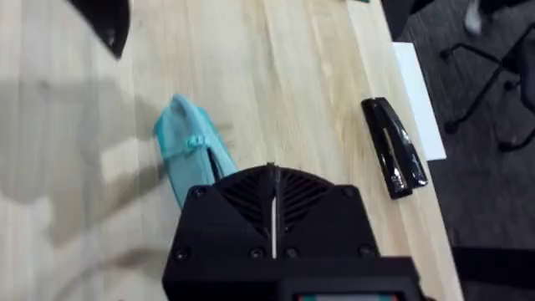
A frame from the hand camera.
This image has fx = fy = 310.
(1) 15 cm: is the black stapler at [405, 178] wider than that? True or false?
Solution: false
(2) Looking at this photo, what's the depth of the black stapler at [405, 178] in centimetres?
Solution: 50.1 cm
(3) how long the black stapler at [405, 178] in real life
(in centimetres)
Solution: 17.3 cm
